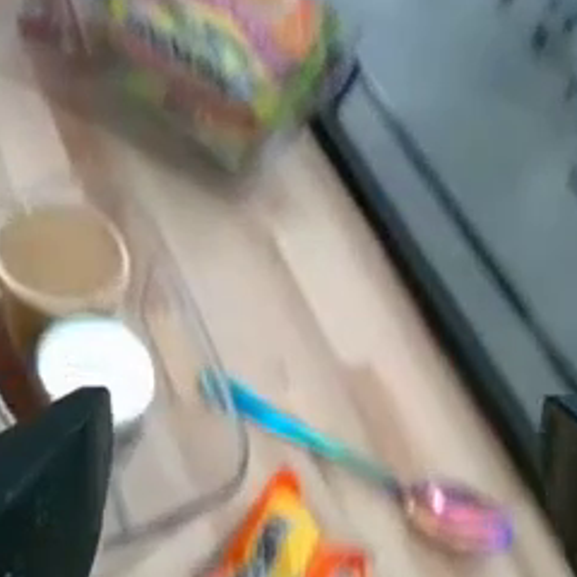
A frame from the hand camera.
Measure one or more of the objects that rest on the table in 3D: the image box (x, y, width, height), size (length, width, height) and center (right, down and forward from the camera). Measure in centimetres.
1. spoon with blue handle: [200, 370, 312, 185], [19.5, 3.3, 2.3], [3.8, 9.8, 45.5] cm

